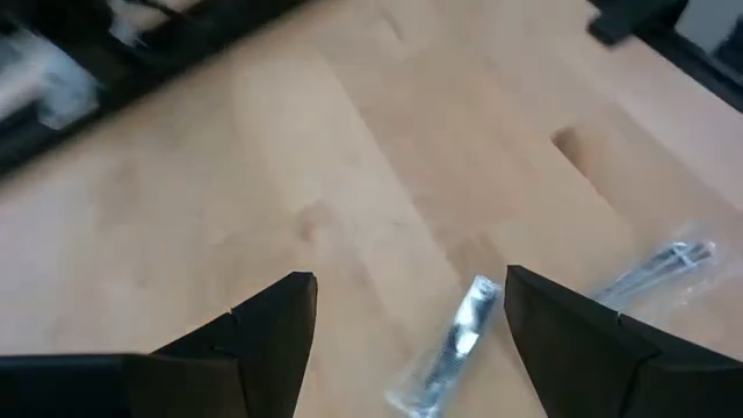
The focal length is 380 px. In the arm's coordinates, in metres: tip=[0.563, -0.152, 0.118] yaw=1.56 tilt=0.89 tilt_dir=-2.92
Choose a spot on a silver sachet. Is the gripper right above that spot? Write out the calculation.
Silver sachet: at (451, 346)
Going straight down, the gripper lands at: (449, 344)
Gap right in the image: about 0.000 m
Gap up in the image: about -0.001 m
Image right, in the arm's axes = (cos(yaw), sin(yaw)) = (cos(1.56), sin(1.56)) = (0.011, 1.000)
Image up, in the arm's axes = (-sin(yaw), cos(yaw)) = (-1.000, 0.011)
Move = gap right * image right + gap up * image up = 0.000 * (0.011, 1.000) + (-0.001) * (-1.000, 0.011) = (0.001, 0.000) m
Goal = tip + move = (0.563, -0.152) + (0.001, 0.000) = (0.564, -0.152) m
Length of the move = sqrt(0.001^2 + 0.000^2) = 0.001 m
Lined up (within 0.02 m)? 0.001 < 0.02, so yes
